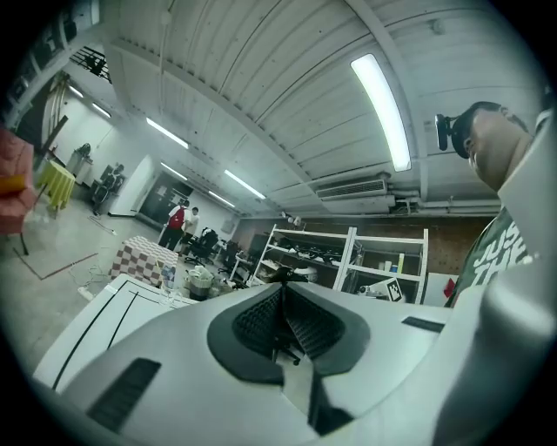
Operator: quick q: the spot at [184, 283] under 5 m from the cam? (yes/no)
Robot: Yes
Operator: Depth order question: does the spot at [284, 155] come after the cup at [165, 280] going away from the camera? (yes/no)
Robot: Yes
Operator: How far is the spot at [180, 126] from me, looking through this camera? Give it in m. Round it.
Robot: 2.3
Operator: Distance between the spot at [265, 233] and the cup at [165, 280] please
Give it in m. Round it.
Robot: 3.3
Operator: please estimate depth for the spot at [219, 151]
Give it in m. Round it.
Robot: 2.9
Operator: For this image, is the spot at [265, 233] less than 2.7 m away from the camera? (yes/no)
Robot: No
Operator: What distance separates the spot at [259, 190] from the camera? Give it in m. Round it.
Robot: 4.1
